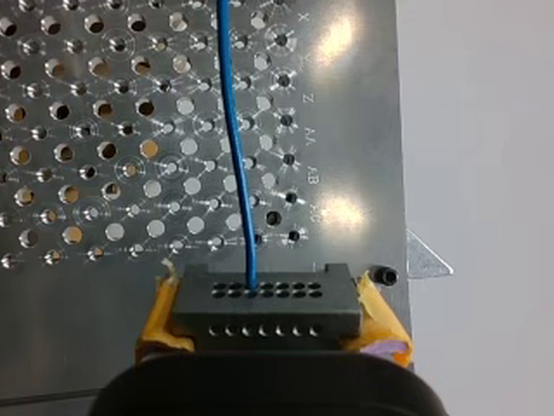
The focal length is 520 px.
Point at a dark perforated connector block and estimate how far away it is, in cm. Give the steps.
Pixel: (300, 312)
Edge pixels: (175, 306), (359, 306)
Size in the image = 359 - 175 = 184 px
Real size ≈ 4.2 cm
Distance from the camera = focal length × real size / size in the image = 520 × 4.2 / 184 = 11.9 cm
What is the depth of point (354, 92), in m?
0.271
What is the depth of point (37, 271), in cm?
25.4
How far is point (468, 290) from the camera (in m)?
0.300
